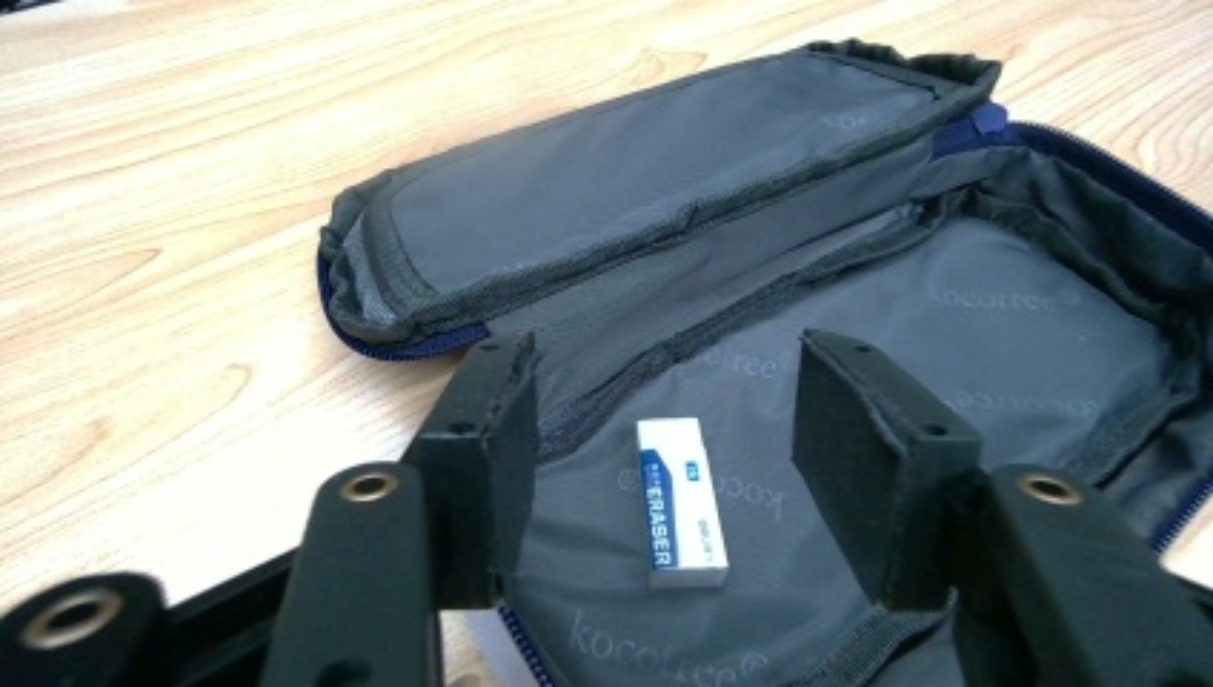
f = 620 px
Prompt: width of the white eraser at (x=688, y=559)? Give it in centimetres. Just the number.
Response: 1.7

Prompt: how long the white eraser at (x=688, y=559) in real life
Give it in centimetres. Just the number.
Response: 4.2

